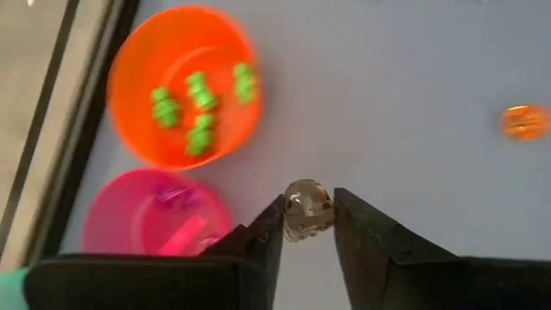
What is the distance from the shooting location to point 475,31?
0.193 metres

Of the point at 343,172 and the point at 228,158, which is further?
the point at 228,158

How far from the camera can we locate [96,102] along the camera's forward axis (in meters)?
0.260

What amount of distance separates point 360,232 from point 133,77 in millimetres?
218

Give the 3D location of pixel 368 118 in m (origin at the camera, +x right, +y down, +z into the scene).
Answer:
(0.068, -0.029, 0.207)

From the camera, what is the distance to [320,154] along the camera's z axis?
0.704 feet

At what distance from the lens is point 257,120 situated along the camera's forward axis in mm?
224

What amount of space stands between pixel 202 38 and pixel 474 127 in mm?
212

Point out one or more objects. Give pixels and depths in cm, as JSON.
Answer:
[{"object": "small pale skull trinket", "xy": [306, 207], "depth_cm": 9.7}, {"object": "pink bowl", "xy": [155, 219], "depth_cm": 24.3}]

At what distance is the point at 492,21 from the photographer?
0.191 meters

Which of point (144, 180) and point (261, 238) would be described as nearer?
point (261, 238)

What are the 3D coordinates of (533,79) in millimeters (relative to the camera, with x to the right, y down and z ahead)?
(169, -52, 183)

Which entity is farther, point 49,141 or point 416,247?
point 49,141

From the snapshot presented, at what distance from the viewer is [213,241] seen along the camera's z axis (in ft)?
0.750

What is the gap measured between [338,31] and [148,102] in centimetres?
16.8

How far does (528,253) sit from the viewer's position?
0.584ft

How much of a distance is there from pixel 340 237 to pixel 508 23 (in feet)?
0.664

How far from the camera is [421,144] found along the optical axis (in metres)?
0.197
